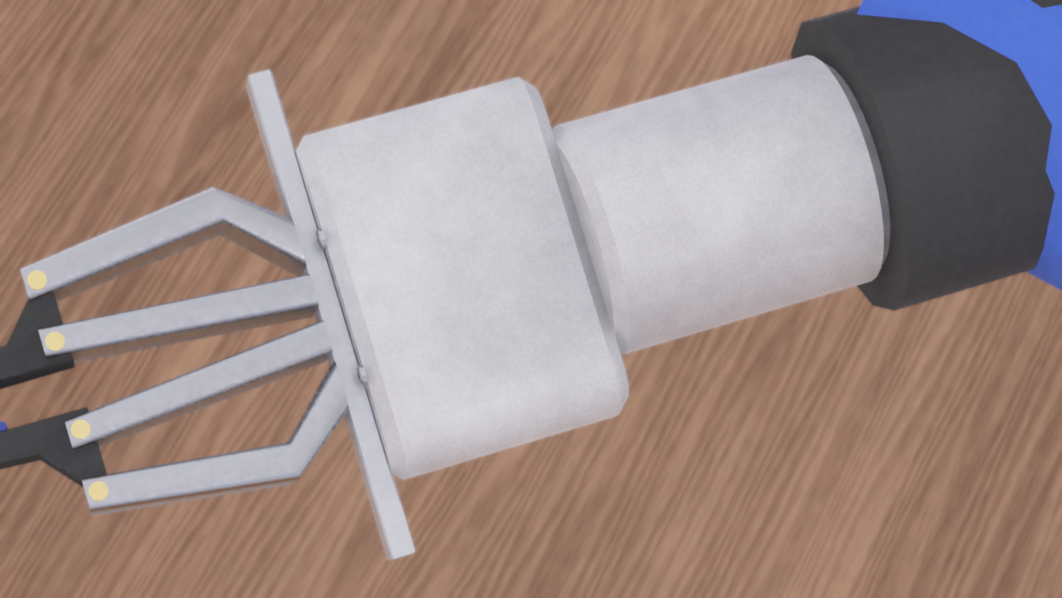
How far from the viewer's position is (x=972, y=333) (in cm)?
163.0

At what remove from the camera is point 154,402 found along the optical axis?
26.21 inches

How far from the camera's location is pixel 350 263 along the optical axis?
2.216ft

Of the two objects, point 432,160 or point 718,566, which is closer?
point 432,160

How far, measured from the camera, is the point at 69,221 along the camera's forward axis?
1.688 meters

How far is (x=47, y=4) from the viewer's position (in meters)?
1.779

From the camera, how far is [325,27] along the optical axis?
1.763 meters

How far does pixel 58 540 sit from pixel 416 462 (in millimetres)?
931

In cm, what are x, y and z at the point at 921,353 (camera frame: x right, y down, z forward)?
(22.3, 3.1, 162.3)

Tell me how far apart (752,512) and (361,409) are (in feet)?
2.983

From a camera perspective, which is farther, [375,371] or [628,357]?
[628,357]

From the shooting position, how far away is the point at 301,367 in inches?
27.02

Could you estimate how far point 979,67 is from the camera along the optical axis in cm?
68.1

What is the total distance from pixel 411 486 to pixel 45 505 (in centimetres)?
20.4

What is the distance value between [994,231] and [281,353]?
17.5 cm

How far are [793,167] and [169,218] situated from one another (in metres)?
0.149

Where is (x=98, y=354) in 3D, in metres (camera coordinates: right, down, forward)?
(-0.104, 0.013, 0.681)

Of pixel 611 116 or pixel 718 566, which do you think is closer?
pixel 611 116

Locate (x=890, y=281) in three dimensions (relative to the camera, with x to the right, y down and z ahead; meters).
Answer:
(0.089, -0.004, 0.705)

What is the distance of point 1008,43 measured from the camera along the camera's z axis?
0.683m
